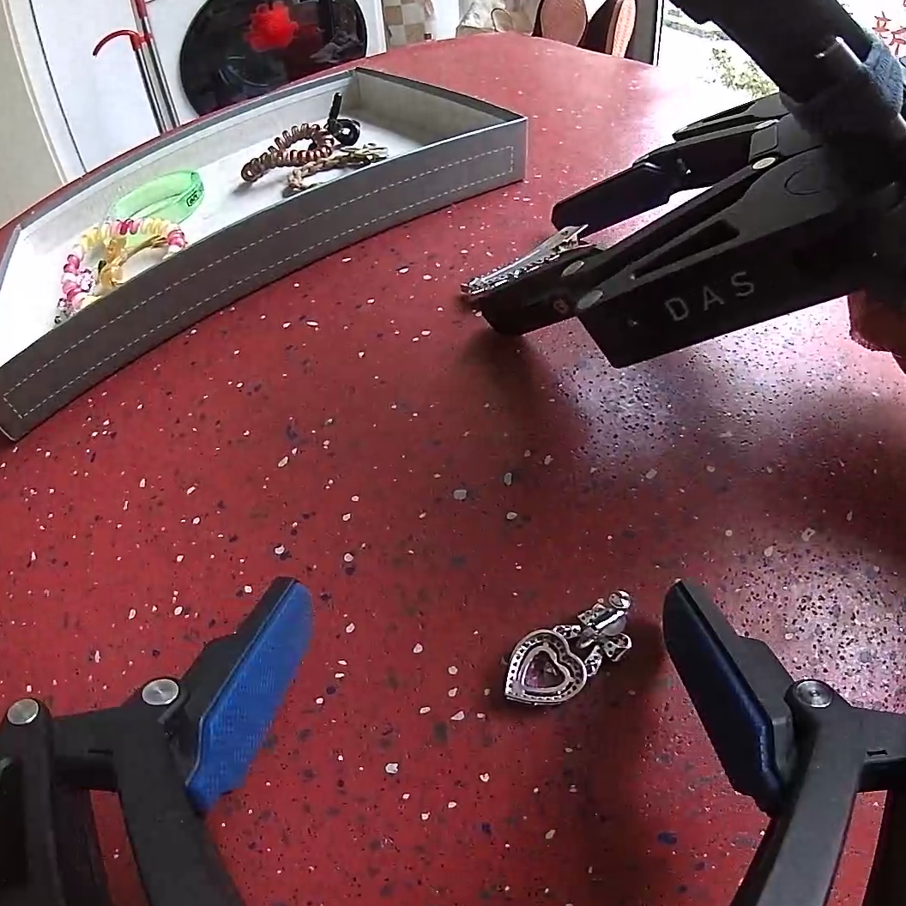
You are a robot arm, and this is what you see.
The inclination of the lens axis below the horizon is 55°.
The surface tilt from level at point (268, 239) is 86°.
